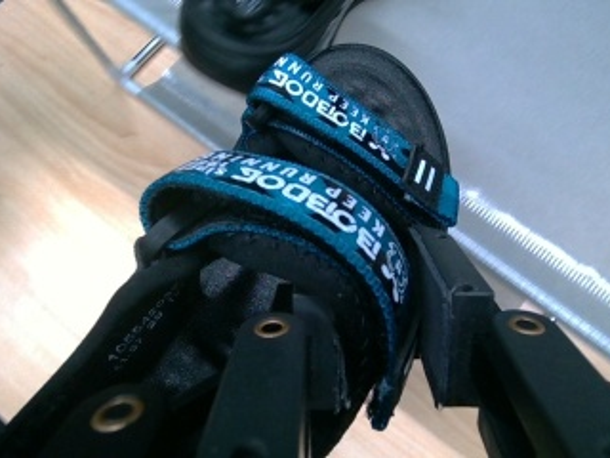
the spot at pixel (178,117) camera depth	0.430 m
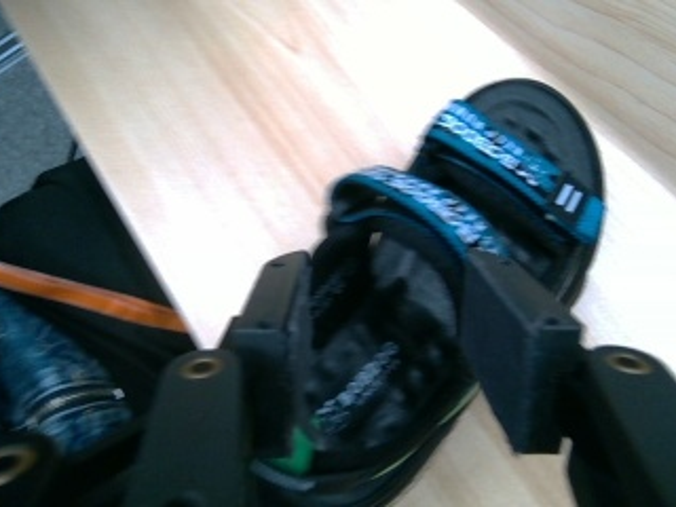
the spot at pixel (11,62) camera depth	1.120 m
